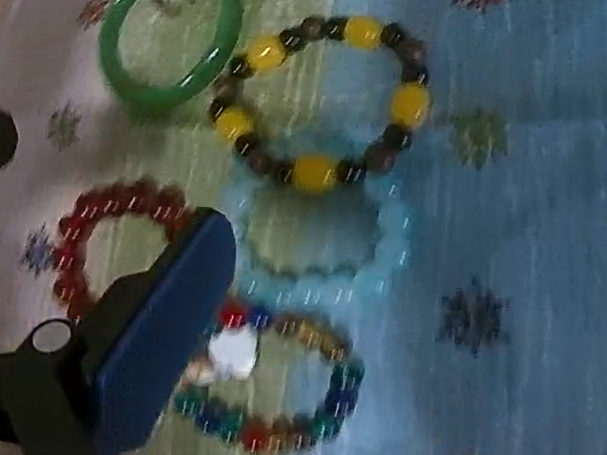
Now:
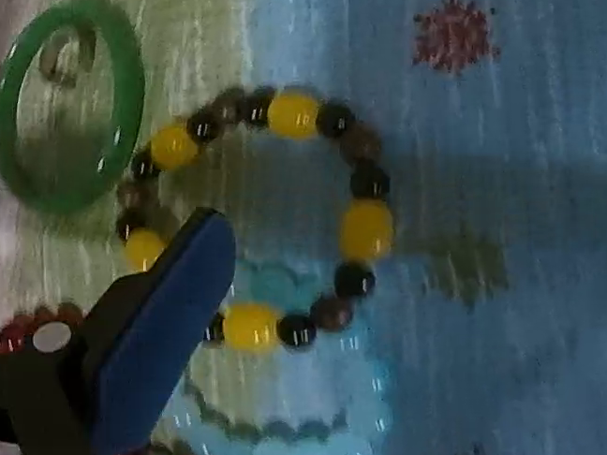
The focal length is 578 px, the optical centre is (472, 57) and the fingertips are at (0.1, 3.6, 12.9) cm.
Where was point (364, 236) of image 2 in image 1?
[409, 107]
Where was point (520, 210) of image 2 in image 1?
[520, 100]
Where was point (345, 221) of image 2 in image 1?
[395, 97]
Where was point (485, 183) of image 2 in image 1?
[497, 80]
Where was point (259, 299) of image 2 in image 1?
[322, 150]
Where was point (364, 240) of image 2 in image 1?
[408, 109]
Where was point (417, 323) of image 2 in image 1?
[439, 179]
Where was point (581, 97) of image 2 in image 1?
[568, 30]
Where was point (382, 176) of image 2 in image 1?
[425, 71]
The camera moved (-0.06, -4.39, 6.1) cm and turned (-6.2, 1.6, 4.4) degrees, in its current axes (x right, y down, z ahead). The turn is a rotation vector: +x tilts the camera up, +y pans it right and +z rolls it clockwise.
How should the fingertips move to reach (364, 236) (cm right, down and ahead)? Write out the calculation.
Match in image 1: (409, 107)
Lens distortion: small
Without the rotation = (409, 107) rotated by (6.2, -1.6, -4.4) degrees = (395, 50)
Parallax in y = 50 - 236 = -186 px
Pixels from centre = 50 - 57 = -7 px
Depth = (focal length · move down - pixels from centre · move ahead) / parallax = (578 · (-4.39) - (-7) · 6.1) / (-186) = (-2537.42 - (-42.7)) / (-186) = -2494.72 / (-186) = 13.4 cm
Right of the camera ≈ -2.6 cm
Down from the camera ≈ 4.4 cm
Offset = (right, down, depth) - fingertips = (-2.6, 4.4, 13.4) - (0.1, 3.6, 12.9) = (-2.7, 0.8, 0.5) cm
Between the fingers? maybe
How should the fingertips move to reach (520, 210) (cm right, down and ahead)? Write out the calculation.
Match in image 1: (520, 100)
Lens distortion: small
Without the rotation = (520, 100) rotated by (6.2, -1.6, -4.4) degrees = (504, 34)
Parallax in y = 34 - 210 = -176 px
Pixels from centre = 34 - 57 = -23 px
Depth = (focal length · move down - pixels from centre · move ahead) / parallax = (578 · (-4.39) - (-23) · 6.1) / (-176) = (-2537.42 - (-140.3)) / (-176) = -2397.12 / (-176) = 13.6 cm
Right of the camera = (x - centre x) · depth / focal length = (520 - 472) · 13.6 / 578 = 1.1 cm
Down from the camera = (y - centre y) · depth / focal length = (210 - 57) · 13.6 / 578 = 3.6 cm
Offset = (right, down, depth) - fingertips = (1.1, 3.6, 13.6) - (0.1, 3.6, 12.9) = (1.0, 0.0, 0.7) cm
Between the fingers? maybe
